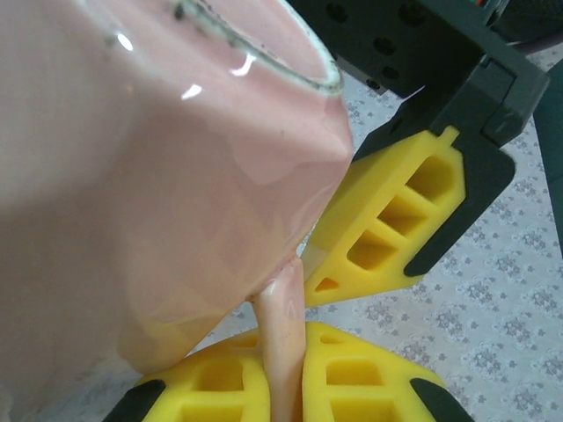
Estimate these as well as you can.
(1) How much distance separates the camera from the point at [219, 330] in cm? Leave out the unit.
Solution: 53.8
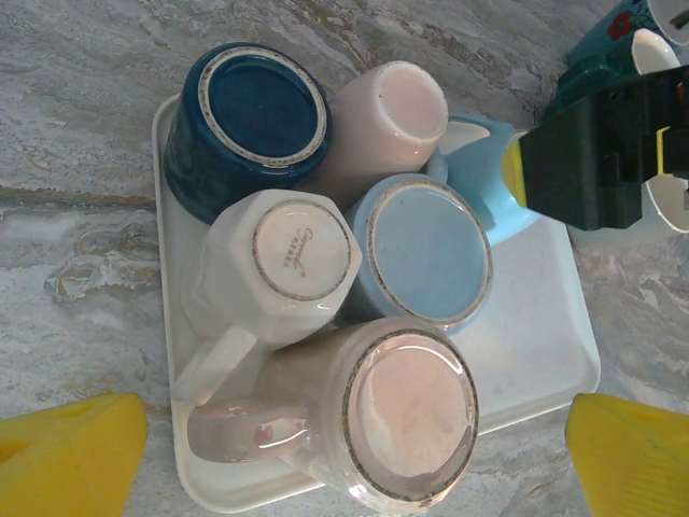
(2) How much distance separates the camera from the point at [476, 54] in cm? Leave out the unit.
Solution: 45.6
